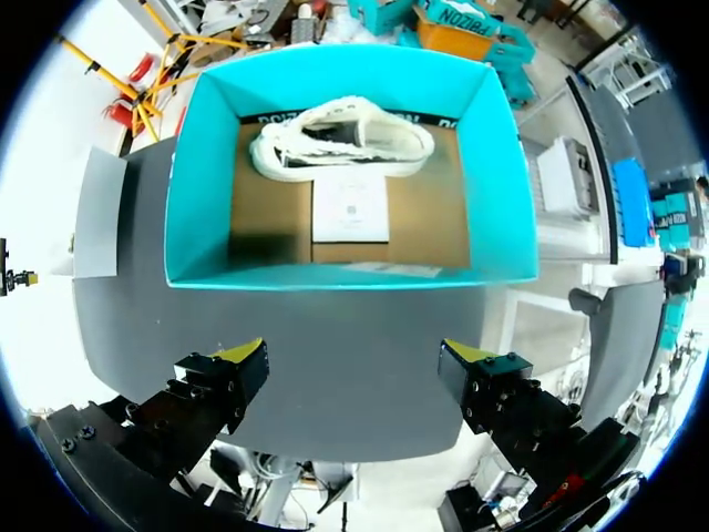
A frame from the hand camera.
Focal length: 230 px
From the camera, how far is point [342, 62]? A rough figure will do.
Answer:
approximately 21cm
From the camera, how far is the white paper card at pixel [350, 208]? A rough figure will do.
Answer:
approximately 35cm
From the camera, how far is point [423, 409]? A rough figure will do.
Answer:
approximately 36cm
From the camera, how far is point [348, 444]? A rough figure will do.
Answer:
approximately 36cm
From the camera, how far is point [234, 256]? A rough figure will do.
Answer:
approximately 34cm
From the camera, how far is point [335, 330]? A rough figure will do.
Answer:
approximately 35cm
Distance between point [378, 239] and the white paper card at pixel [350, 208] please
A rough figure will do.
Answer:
approximately 6cm
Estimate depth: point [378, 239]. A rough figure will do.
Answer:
approximately 35cm
